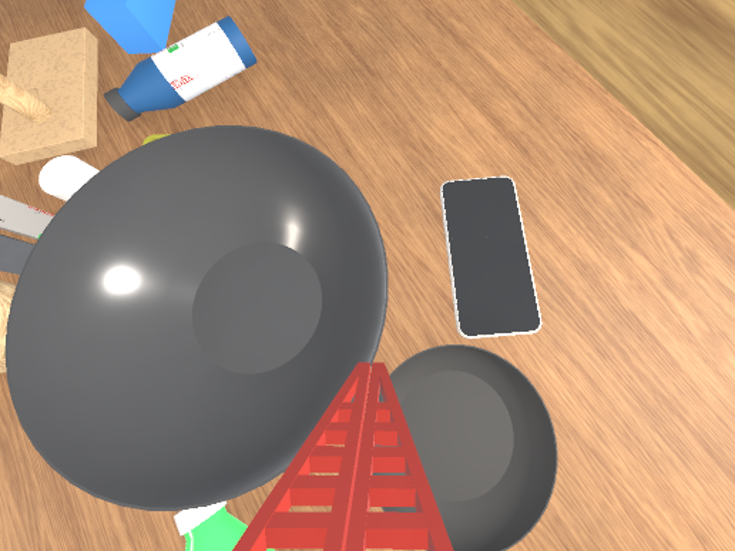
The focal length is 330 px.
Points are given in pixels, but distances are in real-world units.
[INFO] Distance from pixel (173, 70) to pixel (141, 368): 28 cm
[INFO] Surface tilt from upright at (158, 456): 30°
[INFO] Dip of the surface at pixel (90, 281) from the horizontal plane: 59°
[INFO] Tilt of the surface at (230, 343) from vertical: 90°
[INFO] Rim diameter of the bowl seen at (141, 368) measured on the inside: 24 cm
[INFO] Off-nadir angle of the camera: 14°
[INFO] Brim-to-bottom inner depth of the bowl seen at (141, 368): 9 cm
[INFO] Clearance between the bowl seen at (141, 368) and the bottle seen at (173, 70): 13 cm
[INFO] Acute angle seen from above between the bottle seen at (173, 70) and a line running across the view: 34°
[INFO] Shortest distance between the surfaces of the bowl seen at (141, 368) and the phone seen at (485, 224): 8 cm
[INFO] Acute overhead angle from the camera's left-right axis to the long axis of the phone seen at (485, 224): 87°
